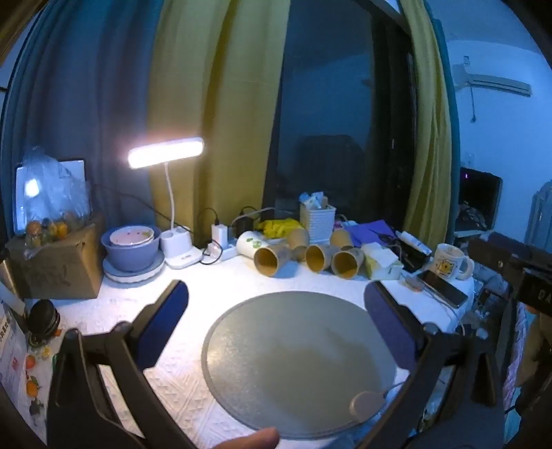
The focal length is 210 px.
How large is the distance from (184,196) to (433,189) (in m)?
1.230

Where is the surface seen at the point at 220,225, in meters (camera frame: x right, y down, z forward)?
(-0.150, 0.004, 0.576)

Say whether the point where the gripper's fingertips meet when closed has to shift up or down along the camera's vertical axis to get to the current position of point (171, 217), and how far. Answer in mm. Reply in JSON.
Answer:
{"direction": "up", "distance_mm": 52}

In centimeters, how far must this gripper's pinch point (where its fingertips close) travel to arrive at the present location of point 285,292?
32.6

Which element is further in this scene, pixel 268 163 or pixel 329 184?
pixel 329 184

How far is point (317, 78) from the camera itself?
775 mm

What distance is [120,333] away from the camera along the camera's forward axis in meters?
0.057

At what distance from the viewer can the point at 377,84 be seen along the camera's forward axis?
102.3 cm

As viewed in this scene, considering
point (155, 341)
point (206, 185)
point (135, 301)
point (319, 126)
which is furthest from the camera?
point (319, 126)

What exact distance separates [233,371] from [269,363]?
0.174 ft

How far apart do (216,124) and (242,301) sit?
43.6cm

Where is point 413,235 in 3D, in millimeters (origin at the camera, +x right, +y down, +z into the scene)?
(827, 67, 1062)

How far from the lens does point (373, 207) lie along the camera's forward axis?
4.030ft

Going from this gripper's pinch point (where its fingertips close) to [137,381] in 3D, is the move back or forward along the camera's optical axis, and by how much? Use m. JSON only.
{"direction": "back", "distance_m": 0.091}

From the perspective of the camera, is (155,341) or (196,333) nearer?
(155,341)

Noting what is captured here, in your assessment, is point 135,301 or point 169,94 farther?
point 169,94

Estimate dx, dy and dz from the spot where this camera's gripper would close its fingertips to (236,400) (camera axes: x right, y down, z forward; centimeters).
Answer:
(-4.7, 18.7, 6.3)

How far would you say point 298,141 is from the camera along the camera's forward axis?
2.613 feet

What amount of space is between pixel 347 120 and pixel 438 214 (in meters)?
0.753

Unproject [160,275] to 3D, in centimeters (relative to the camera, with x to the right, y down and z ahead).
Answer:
(-27.4, 12.4, 44.5)

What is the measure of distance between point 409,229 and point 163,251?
4.066 ft

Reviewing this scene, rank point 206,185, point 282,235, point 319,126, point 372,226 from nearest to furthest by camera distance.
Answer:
point 206,185 < point 282,235 < point 372,226 < point 319,126

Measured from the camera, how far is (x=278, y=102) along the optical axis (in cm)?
65.9

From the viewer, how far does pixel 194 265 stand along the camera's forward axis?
51.3 centimetres

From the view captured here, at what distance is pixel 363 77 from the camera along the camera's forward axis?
96.9 cm

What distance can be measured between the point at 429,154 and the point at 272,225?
1.013m

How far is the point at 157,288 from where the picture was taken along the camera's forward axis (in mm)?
394
